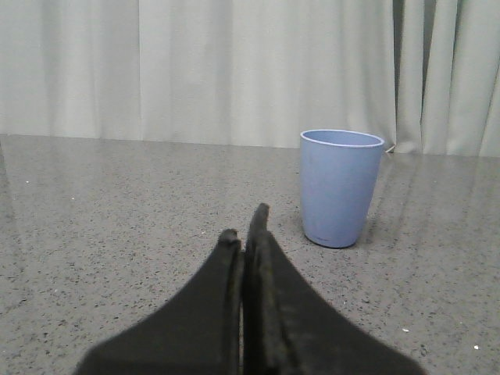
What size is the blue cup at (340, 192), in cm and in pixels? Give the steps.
Real size: about 12.1 cm
Edges: (339, 247), (342, 131)
Size in pixels = sqrt((342 - 339)^2 + (247 - 131)^2) = 116 px
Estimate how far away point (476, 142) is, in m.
0.799
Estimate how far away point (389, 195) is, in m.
0.541
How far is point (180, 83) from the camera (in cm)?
76.1
